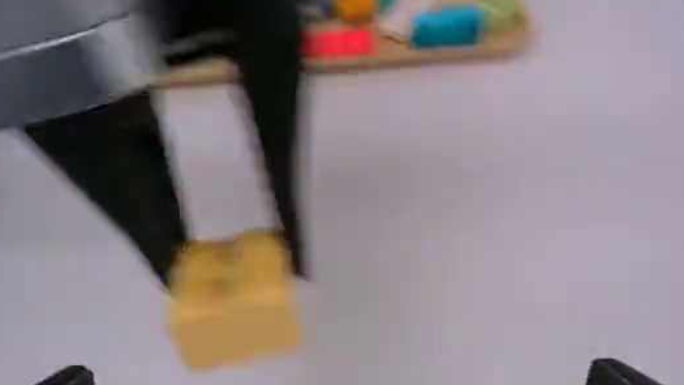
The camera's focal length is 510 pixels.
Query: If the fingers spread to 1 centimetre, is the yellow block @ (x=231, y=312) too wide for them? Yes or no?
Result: Yes.
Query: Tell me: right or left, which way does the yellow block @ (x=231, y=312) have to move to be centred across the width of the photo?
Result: Right.
